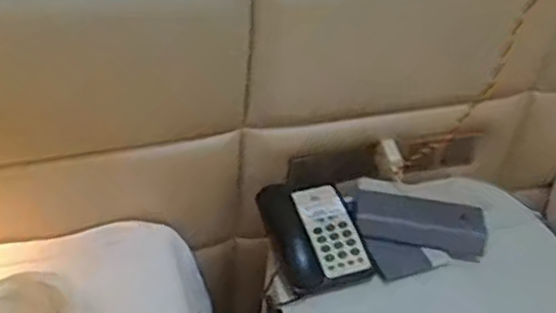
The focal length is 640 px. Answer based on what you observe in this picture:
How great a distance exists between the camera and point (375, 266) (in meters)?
1.064

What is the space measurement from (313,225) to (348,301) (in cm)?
13.7

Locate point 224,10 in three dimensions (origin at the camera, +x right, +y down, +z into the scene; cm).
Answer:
(-8.2, -22.1, 97.1)

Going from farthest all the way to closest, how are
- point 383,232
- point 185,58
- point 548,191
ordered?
point 548,191 → point 383,232 → point 185,58

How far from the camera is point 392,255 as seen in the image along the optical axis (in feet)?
3.546

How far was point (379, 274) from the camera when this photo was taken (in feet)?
3.484

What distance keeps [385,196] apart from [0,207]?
2.158 ft

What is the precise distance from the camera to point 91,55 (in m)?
0.955

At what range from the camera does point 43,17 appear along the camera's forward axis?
89.9 cm

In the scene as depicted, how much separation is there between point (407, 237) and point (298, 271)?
0.203m

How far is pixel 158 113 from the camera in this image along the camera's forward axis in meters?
1.040

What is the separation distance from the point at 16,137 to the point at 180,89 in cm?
26.3

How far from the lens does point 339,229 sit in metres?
1.080

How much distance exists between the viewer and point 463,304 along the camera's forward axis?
1.063 m

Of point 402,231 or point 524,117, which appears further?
point 524,117

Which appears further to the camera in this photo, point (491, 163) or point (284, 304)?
point (491, 163)

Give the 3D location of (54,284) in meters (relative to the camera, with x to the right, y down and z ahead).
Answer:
(-0.275, 0.157, 0.787)

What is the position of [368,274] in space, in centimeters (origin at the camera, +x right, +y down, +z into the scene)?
(14.8, 19.3, 105.6)

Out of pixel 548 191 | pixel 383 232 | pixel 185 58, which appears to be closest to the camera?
pixel 185 58

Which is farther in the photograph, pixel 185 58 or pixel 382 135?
pixel 382 135

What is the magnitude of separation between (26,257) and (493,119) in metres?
0.905

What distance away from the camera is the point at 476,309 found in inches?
41.84

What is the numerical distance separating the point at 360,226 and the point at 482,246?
209mm
